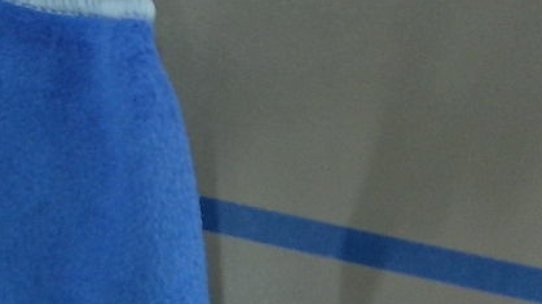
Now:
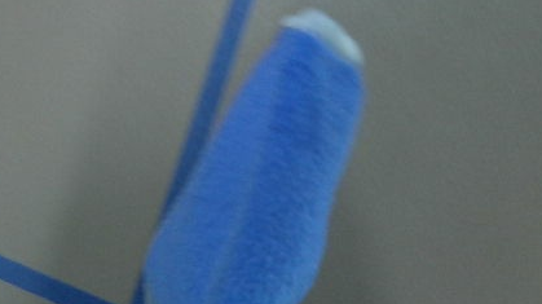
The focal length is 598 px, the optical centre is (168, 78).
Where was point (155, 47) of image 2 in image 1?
out of view
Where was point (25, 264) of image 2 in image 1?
out of view
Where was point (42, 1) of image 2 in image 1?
out of view
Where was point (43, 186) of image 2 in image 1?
out of view
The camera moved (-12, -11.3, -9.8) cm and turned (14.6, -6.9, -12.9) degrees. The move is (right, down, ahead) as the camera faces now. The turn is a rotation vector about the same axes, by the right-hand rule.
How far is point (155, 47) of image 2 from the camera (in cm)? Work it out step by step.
In image 1: out of view, so can't triangulate
Depth ~ 32.9 cm
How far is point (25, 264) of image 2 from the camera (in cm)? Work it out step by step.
In image 1: out of view, so can't triangulate
Depth ~ 31.7 cm
